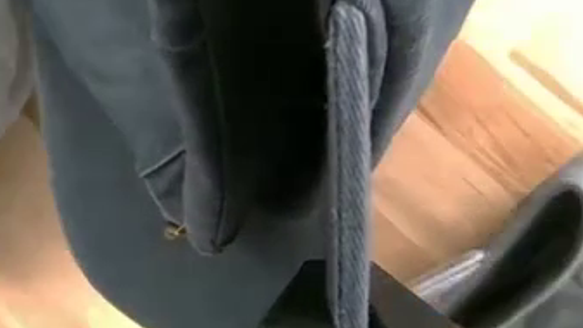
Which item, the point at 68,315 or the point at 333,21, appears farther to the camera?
the point at 68,315

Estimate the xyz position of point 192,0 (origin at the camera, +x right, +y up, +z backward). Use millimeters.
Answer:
(-18, 29, -102)

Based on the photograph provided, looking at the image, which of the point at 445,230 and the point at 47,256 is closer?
the point at 445,230

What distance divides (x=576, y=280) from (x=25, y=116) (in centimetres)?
27.8

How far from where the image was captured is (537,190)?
169 millimetres

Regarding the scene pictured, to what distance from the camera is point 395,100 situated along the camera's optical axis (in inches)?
3.56

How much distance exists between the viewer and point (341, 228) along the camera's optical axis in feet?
0.251

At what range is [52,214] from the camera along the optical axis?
0.294 m

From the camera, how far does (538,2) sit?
24.6cm

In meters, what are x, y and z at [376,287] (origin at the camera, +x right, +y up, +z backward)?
(0.014, -0.020, -0.089)

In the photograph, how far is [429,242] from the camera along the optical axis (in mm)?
249

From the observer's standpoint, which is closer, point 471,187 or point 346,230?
point 346,230

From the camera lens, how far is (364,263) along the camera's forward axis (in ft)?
0.254

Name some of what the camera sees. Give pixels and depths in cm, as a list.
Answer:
- dark hat (348, 185): 7.5 cm

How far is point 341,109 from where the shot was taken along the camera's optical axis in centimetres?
7.4

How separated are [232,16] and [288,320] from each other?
58mm

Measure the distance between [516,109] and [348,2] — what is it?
0.192 m

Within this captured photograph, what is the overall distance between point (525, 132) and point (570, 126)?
0.018 meters
